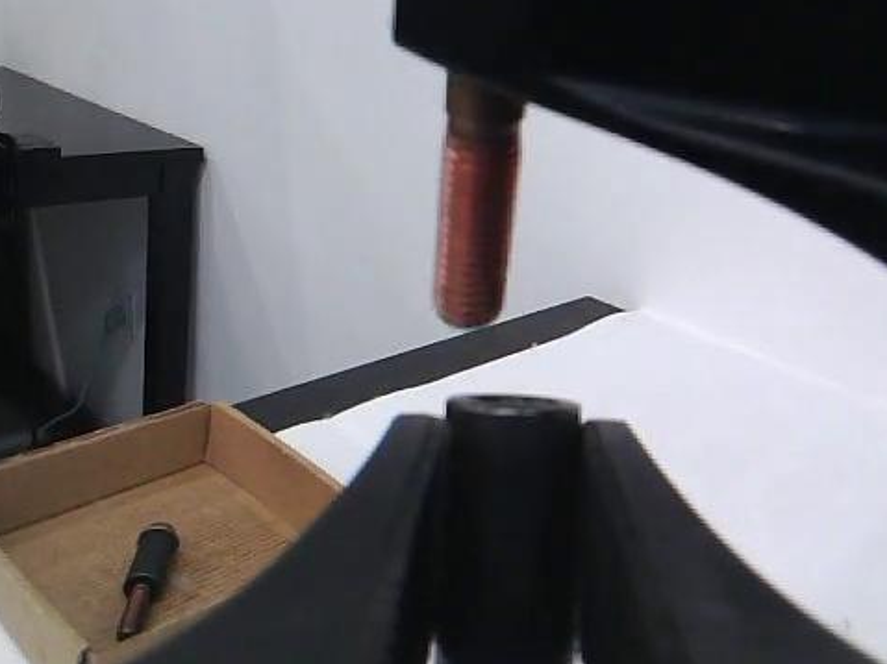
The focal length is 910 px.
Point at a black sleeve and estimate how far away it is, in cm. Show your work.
Position in the image: (508, 550)
Edge pixels: (441, 543), (576, 548)
Size in the image = √((576 − 441)² + (548 − 543)²) = 135 px
True size ≈ 1.6 cm
Distance from the camera = focal length × true size / size in the image = 910 × 1.6 / 135 = 10.8 cm
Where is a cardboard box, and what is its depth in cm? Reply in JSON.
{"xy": [86, 467], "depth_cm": 51.2}
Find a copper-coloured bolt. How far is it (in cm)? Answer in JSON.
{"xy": [476, 235], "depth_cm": 10.5}
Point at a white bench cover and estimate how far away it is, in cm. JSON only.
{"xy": [862, 448], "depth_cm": 68.0}
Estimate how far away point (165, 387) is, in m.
1.534
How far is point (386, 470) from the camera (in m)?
0.098
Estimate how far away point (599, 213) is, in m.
0.937
